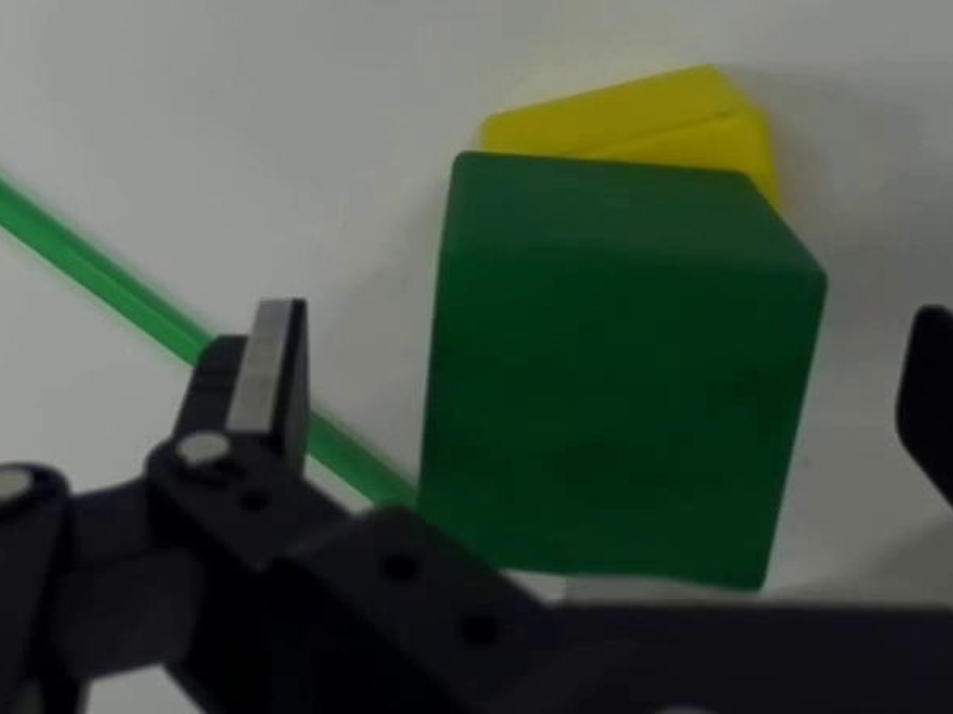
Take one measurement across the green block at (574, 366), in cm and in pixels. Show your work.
Real size ≈ 5.0 cm
Edge pixels: (430, 353), (804, 387)
Size in pixels = √((804 - 430)² + (387 - 353)²) = 376 px
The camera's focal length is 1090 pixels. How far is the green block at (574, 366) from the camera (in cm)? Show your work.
Distance from the camera = focal length · real size / size in pixels = 1090 · 5.0 / 376 = 14.5 cm
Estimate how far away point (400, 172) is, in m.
0.24
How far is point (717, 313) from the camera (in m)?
0.14
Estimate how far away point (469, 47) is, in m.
0.23
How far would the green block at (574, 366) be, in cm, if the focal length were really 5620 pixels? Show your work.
Distance from the camera = focal length · real size / size in pixels = 5620 · 5.0 / 376 = 74.7 cm
